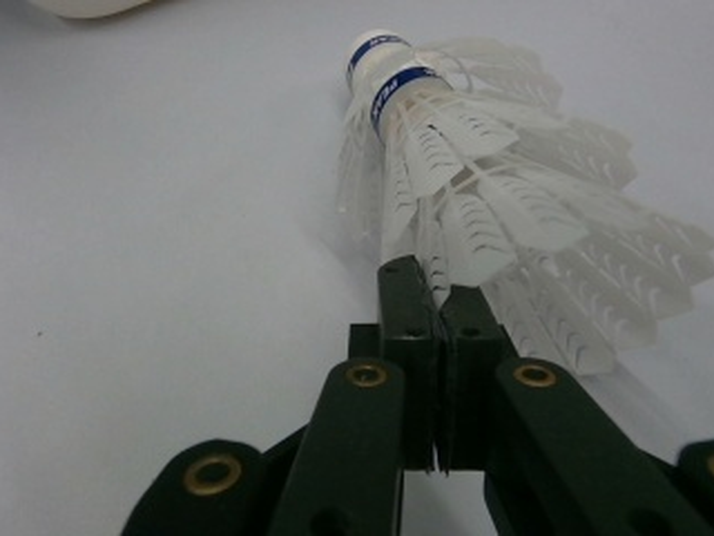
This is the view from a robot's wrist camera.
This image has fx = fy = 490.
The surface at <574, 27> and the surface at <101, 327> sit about 20.8 cm from each other.
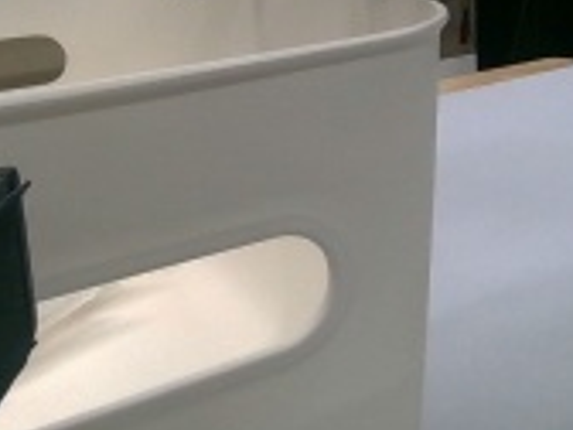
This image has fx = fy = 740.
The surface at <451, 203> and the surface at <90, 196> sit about 32.4 cm from each other.
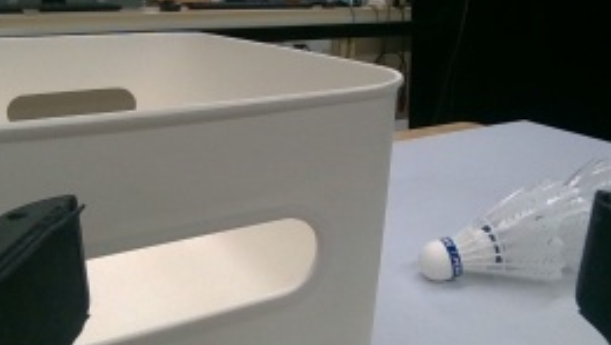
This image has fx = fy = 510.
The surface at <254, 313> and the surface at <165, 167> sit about 5.8 cm from each other.
